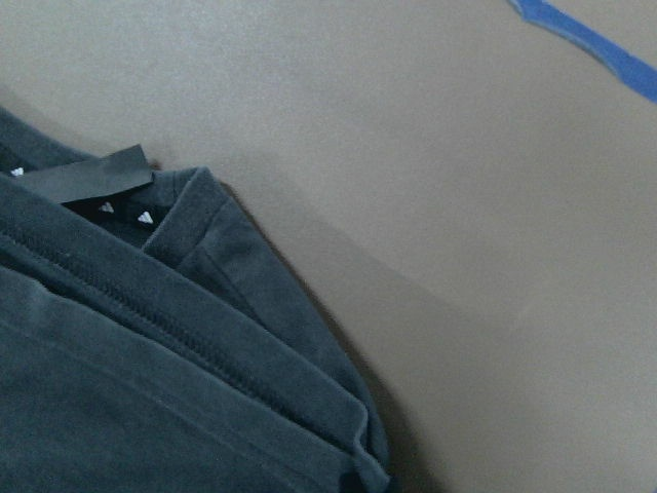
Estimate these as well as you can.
What depth does the camera see the spot at pixel [636, 417] at? (Unit: cm)
17.3
What depth does the camera see the spot at pixel [17, 395] at? (Unit: cm)
18.5
What depth does the camera see the spot at pixel [544, 363] at? (Unit: cm)
17.7
What depth does the camera see the spot at pixel [640, 78] at? (Unit: cm)
16.9
What depth does the camera see the spot at pixel [565, 27] at? (Unit: cm)
17.2
What depth does the camera see the spot at pixel [310, 312] at? (Unit: cm)
17.9
What's the depth to the spot at pixel [393, 240]? (Unit: cm)
18.3
Based on this photo, what's the distance between the spot at pixel [393, 240] and the spot at pixel [636, 417]? (Unit: cm)
11.0
